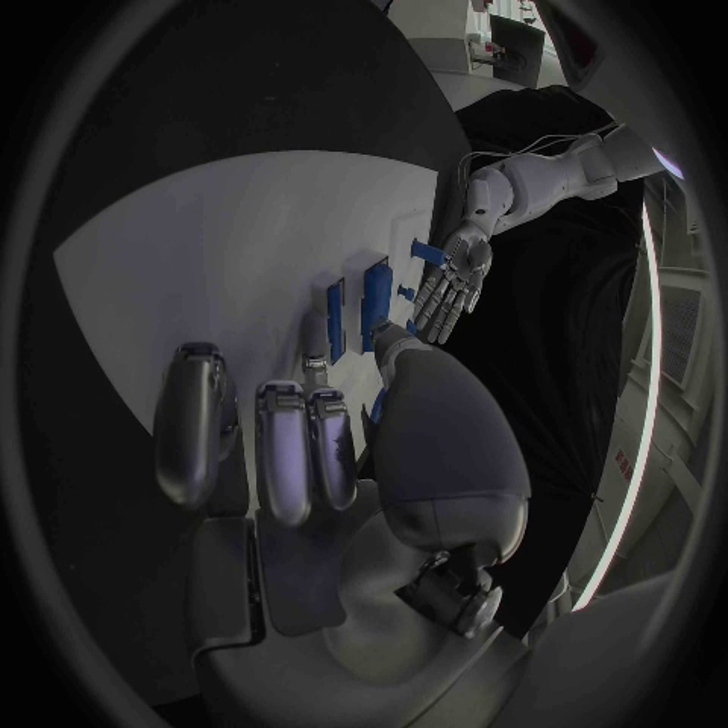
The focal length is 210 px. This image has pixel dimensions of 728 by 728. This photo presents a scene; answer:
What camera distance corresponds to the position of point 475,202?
279 millimetres

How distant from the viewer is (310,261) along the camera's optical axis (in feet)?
0.438

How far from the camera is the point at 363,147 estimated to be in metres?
0.133

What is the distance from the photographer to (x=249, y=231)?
8.8 centimetres

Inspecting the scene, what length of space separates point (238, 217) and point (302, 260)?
2.01 inches

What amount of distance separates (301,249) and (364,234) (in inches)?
2.87

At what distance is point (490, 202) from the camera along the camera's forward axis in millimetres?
276

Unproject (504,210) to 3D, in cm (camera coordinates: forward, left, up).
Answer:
(28.2, -26.9, 22.6)

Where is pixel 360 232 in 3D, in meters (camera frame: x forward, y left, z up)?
(0.167, -0.001, 0.091)

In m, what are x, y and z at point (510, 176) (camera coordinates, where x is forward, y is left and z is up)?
(0.278, -0.304, 0.299)

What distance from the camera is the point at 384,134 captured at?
151mm

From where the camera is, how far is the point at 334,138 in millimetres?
108

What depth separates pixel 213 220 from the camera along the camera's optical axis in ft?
0.229

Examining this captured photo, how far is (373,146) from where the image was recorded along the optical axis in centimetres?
14.4
